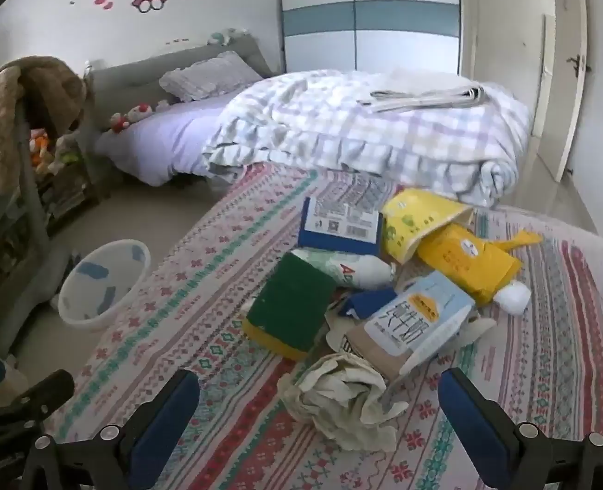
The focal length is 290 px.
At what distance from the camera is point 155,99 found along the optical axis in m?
1.425

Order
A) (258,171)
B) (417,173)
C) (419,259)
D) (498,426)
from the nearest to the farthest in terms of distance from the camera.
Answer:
(498,426) < (419,259) < (417,173) < (258,171)

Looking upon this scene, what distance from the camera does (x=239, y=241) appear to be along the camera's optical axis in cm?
38.4

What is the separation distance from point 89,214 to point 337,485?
1.789m

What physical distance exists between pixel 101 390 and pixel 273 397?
184 millimetres

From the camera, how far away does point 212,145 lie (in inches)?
24.97

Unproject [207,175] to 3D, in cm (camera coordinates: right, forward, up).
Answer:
(-28.9, 83.8, 22.3)

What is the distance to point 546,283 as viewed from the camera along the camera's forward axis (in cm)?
27.3

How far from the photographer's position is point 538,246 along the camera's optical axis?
0.332 meters

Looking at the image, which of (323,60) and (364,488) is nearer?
(364,488)

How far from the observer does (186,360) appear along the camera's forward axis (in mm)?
239

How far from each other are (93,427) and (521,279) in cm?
51.2

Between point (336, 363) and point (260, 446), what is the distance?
0.302 feet

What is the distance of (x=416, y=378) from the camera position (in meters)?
0.207

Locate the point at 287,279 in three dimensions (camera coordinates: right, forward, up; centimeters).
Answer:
(-1.2, 25.1, -3.1)

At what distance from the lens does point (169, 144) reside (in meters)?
0.905

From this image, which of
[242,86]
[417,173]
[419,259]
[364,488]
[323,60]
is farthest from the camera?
[323,60]

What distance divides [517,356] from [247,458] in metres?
0.263

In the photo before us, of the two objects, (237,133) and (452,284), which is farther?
(237,133)

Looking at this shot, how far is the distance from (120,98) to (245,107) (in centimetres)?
132.8

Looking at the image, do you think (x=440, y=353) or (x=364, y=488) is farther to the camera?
(x=440, y=353)

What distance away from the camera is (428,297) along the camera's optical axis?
0.215 metres

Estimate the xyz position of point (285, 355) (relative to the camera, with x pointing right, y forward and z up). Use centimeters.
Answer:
(-1.4, 22.7, -9.2)
